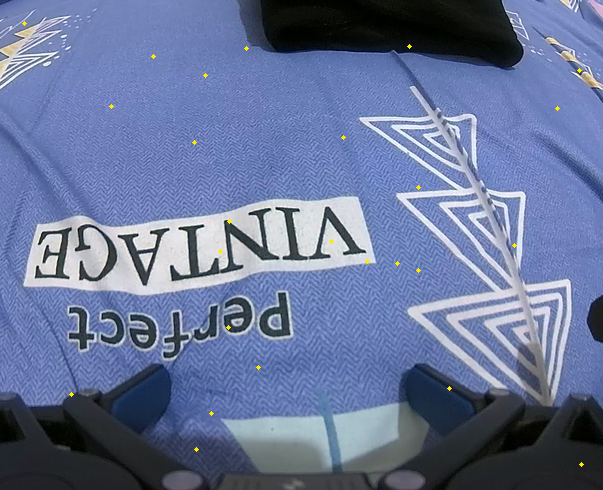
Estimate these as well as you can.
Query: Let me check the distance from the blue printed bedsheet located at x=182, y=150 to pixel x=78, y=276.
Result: 81 mm
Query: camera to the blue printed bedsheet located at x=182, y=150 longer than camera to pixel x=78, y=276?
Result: yep
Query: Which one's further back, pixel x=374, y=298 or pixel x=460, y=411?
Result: pixel x=374, y=298
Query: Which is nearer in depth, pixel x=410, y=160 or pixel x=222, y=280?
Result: pixel x=222, y=280
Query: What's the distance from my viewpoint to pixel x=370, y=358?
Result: 137 mm
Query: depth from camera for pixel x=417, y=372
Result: 124 mm
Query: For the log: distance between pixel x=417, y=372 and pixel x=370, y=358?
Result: 20 mm
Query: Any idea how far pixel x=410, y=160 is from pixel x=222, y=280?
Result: 116 mm
